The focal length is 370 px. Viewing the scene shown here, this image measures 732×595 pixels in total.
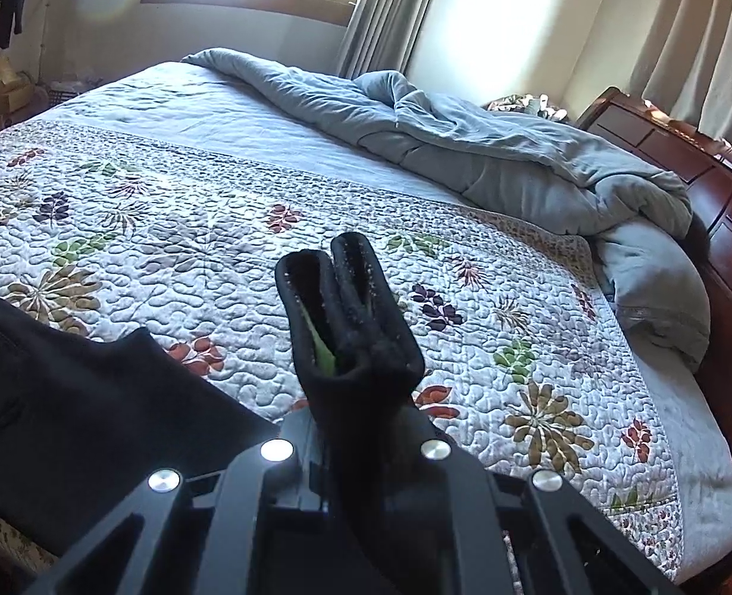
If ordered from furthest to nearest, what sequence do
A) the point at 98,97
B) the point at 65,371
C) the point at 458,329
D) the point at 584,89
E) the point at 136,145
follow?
the point at 584,89 > the point at 98,97 > the point at 136,145 > the point at 458,329 > the point at 65,371

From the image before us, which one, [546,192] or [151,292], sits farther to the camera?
[546,192]

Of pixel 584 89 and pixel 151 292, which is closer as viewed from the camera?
pixel 151 292

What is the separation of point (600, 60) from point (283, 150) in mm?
1921

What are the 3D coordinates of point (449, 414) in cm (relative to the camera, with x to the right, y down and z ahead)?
(8.9, 12.4, 36.7)

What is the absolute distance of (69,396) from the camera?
23.7cm

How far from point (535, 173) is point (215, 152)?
744mm

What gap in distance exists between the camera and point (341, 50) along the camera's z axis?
162.0cm

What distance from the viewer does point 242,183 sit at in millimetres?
645

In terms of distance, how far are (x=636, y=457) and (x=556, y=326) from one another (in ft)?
0.865

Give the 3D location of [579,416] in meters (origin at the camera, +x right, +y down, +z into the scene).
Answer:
(0.292, 0.161, 0.418)

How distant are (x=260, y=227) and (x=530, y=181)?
2.027 feet

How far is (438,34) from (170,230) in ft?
6.060

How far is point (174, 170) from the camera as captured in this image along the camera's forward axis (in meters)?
0.620

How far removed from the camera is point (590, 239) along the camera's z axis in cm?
76.0

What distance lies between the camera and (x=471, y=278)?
0.599 m

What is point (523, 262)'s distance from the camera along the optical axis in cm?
69.4

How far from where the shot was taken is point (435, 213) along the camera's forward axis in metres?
0.744

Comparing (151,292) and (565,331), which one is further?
(565,331)

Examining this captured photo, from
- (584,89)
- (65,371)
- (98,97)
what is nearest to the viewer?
(65,371)

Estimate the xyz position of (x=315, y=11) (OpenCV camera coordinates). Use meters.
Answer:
(-0.274, -1.619, 1.589)

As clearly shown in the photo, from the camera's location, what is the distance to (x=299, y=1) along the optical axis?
154.6 centimetres

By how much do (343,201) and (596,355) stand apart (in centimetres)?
54.9
